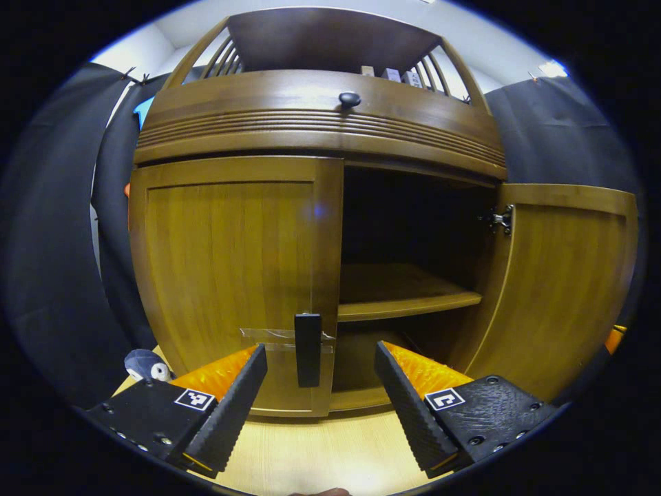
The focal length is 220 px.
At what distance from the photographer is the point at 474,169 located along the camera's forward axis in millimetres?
249

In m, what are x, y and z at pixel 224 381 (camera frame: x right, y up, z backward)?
(-0.055, -0.079, -0.085)

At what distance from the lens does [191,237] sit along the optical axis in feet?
0.710

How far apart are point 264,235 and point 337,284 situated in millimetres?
106

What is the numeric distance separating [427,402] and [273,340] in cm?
24.7

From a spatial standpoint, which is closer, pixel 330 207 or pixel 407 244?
pixel 330 207

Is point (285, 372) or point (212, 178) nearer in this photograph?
point (212, 178)

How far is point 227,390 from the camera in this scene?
3.07 inches

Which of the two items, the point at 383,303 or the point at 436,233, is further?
the point at 436,233

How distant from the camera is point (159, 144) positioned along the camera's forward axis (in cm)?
17.9

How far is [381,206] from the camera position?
567mm

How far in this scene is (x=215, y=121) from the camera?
7.56 inches

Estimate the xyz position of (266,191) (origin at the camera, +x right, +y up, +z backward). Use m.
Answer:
(-0.068, 0.070, -0.223)

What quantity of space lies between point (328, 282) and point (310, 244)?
56 mm

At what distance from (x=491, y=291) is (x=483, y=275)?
0.111 ft

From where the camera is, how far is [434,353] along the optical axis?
1.404 feet

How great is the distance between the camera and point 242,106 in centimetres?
19.5
